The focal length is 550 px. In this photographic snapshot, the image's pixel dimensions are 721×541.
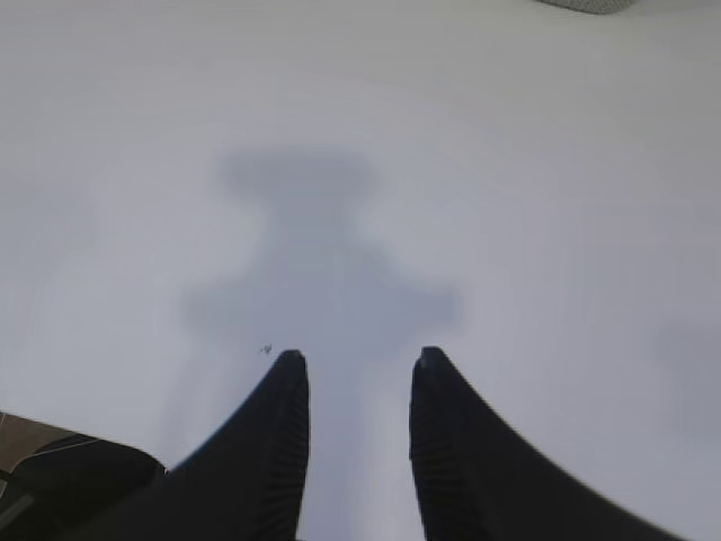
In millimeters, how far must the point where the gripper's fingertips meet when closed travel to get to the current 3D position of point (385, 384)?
216

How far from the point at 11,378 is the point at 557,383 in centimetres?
32.4

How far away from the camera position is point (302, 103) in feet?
1.26

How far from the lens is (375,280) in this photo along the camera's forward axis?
0.35 m

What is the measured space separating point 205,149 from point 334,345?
0.518 feet

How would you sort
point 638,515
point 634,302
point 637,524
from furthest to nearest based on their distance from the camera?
1. point 634,302
2. point 638,515
3. point 637,524

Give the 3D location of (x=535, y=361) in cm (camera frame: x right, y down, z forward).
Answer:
(10.4, 6.7, 33.3)

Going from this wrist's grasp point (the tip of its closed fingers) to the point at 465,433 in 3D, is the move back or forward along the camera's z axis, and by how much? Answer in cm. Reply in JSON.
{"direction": "back", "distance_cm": 3.9}

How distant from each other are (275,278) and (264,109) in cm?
12.0

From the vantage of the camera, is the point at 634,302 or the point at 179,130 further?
the point at 179,130

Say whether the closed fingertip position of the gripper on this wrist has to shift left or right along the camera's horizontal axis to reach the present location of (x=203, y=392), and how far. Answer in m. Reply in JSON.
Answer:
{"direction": "left", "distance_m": 0.093}

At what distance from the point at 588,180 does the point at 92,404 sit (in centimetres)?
33.8

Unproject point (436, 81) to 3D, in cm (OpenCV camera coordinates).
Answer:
(5.1, -11.7, 38.7)

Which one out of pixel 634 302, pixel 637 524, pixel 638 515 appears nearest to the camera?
pixel 637 524

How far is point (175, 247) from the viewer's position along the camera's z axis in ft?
1.16

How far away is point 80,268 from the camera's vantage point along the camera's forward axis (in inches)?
13.79

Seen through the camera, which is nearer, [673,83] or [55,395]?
[55,395]

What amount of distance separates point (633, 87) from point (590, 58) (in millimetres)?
36

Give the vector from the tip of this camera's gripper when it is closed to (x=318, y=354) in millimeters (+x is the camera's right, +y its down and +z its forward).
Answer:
(-26, 38, 213)

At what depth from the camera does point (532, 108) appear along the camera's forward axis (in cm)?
38.1

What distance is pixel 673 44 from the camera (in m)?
0.39

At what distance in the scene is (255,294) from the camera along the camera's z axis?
345 mm

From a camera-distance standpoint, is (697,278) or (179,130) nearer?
(697,278)

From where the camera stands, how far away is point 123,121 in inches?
14.90

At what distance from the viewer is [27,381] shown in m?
0.33

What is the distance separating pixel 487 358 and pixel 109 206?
258mm

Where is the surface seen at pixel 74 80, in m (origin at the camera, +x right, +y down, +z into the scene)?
(-0.200, -0.117, 0.388)
